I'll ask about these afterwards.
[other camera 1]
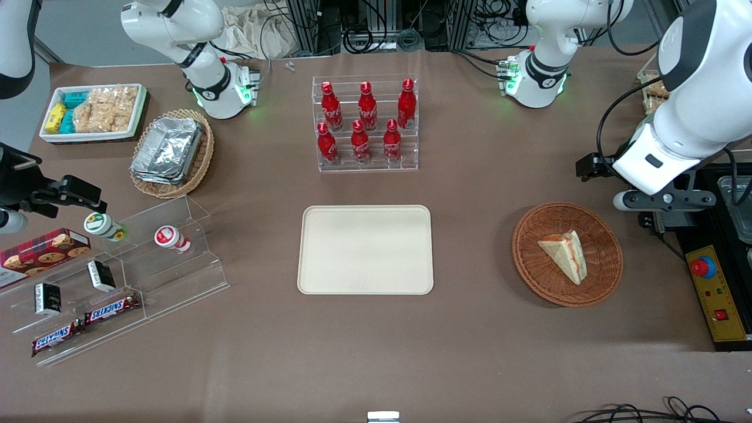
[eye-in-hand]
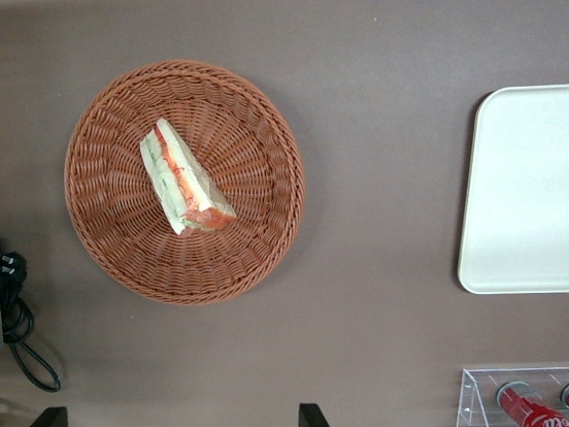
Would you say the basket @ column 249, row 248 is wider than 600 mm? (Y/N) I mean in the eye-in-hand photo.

N

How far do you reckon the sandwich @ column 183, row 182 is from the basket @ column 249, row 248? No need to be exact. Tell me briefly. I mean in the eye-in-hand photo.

About 145 mm.

